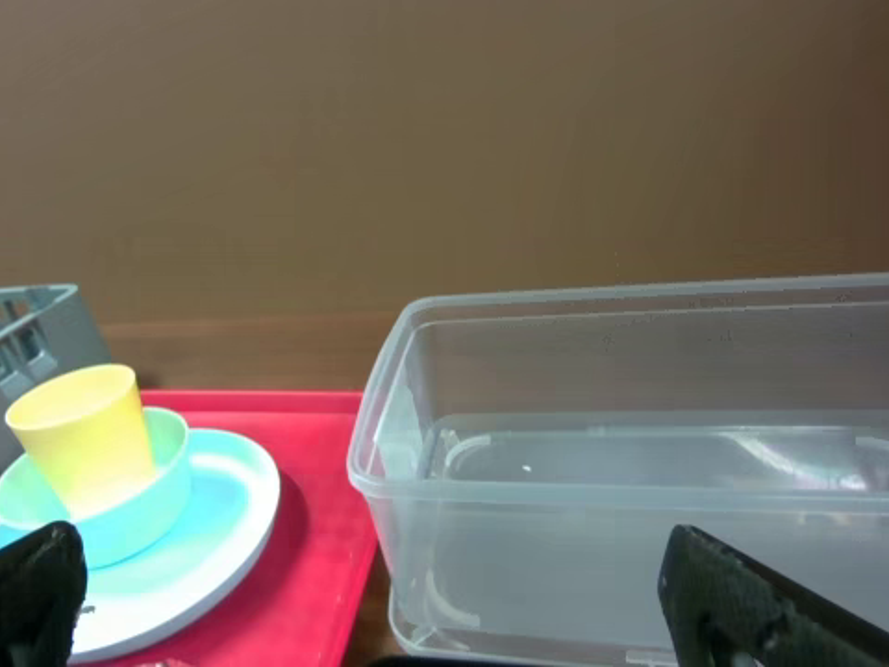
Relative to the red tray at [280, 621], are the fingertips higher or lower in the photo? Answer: Higher.
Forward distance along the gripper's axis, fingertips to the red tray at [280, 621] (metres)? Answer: 0.141
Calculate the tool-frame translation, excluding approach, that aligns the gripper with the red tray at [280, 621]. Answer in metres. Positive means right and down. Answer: -0.047, 0.187
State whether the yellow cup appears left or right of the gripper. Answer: left
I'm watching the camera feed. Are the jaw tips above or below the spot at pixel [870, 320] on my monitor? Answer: Below.
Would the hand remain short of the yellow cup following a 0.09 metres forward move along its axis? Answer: Yes.
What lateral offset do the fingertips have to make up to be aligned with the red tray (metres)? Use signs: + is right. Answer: -0.047
